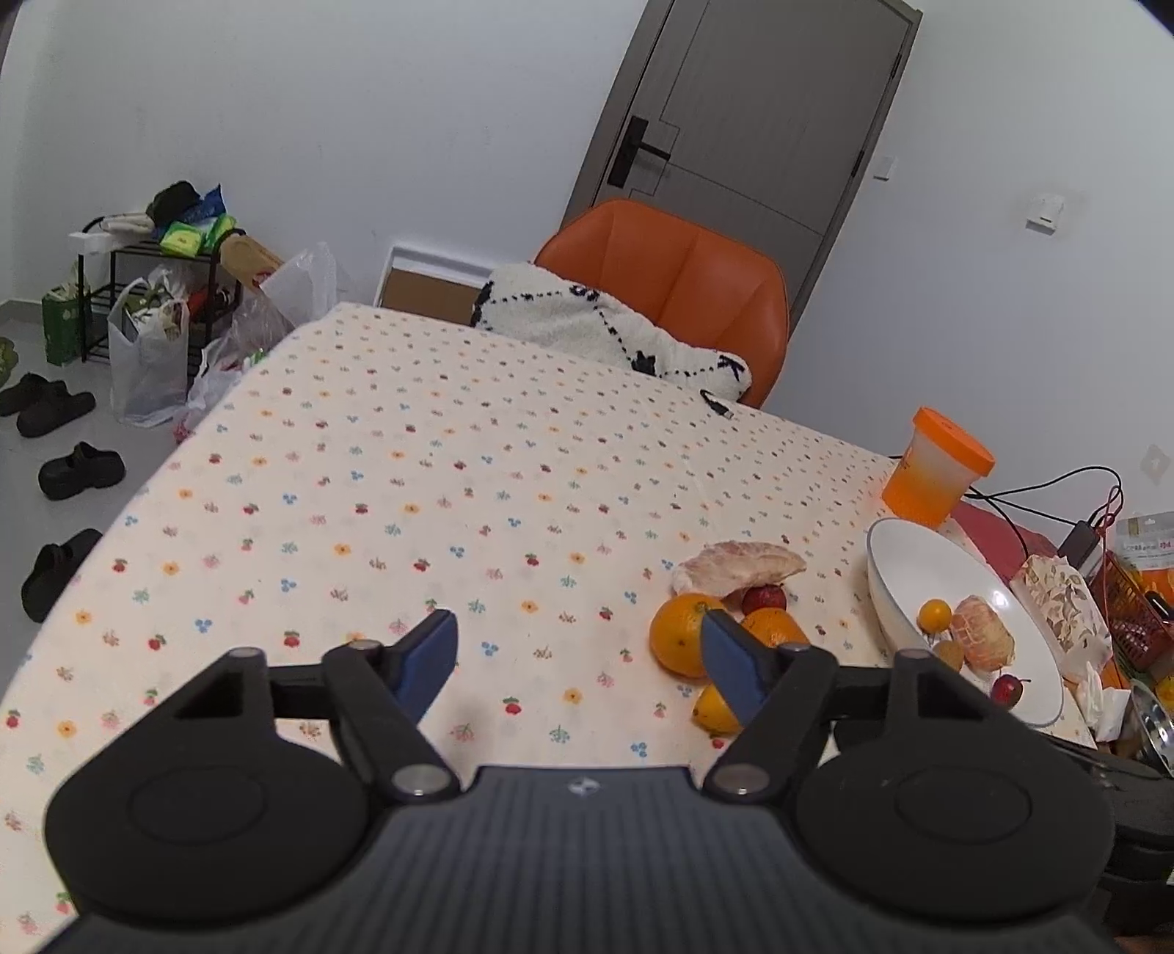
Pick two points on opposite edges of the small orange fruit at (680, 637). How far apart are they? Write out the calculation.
Physical size ~ 3.5 cm
Edge pixels: (671, 671), (693, 593)
Size in pixels = sqrt((693 - 671)**2 + (671 - 593)**2) = 81 px
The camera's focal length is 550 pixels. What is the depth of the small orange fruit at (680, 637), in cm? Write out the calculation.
Depth = focal length * physical size / size in pixels = 550 * 3.5 / 81 = 23.8 cm
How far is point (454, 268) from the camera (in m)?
1.53
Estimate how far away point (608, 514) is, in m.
0.32
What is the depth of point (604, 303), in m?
0.85
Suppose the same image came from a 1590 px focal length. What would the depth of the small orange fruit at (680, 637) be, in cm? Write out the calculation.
Depth = focal length * physical size / size in pixels = 1590 * 3.5 / 81 = 68.7 cm
